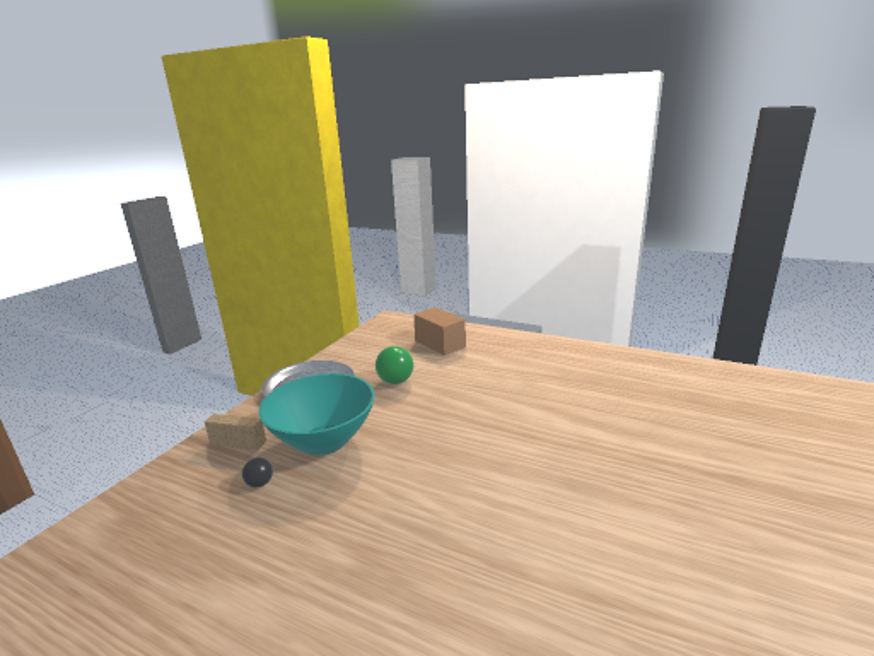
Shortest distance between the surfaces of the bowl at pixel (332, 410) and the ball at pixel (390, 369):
8.8 centimetres
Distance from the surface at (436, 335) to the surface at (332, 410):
29.6 centimetres
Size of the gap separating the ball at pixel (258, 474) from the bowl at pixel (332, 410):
3.1 centimetres
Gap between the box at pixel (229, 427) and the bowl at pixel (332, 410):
1.8 centimetres
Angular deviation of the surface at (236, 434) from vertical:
1 deg
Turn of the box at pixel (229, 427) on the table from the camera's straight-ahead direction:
76 deg
